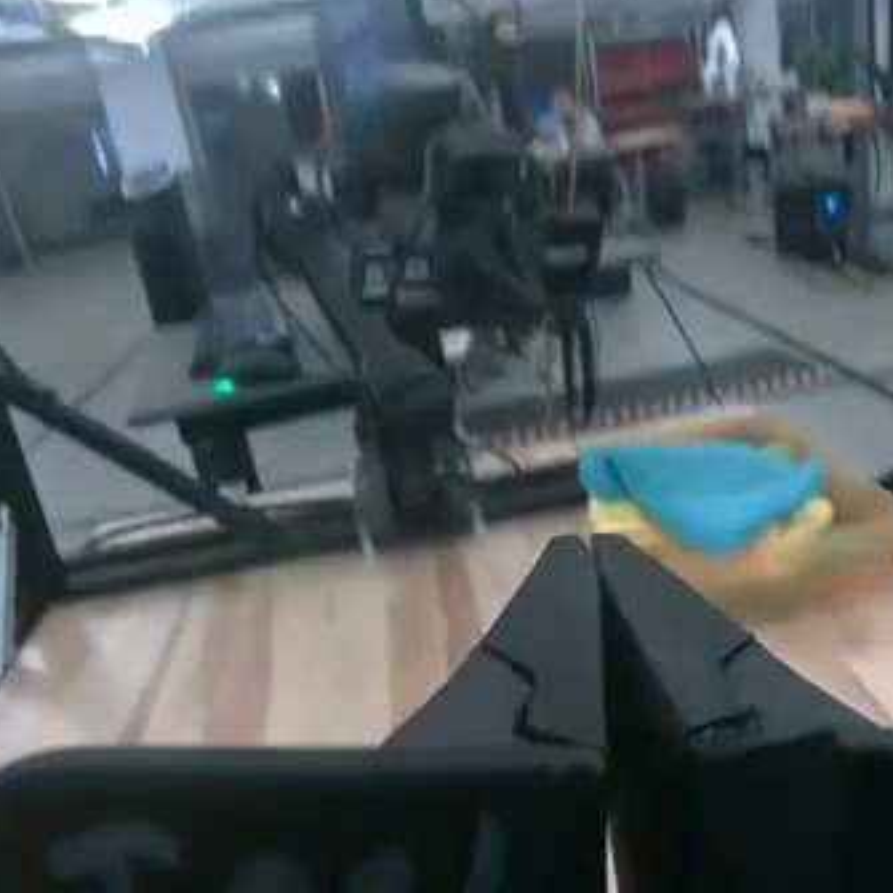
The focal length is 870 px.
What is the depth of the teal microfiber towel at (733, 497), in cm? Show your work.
Physical size ≈ 17.0 cm
Edges: (593, 497), (817, 497)
Size in pixels = 817 - 593 = 224 px
Distance = focal length · physical size / size in pixels = 870 · 17.0 / 224 = 66.0 cm
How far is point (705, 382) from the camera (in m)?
3.490
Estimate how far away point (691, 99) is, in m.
4.563
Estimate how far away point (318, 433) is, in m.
1.188
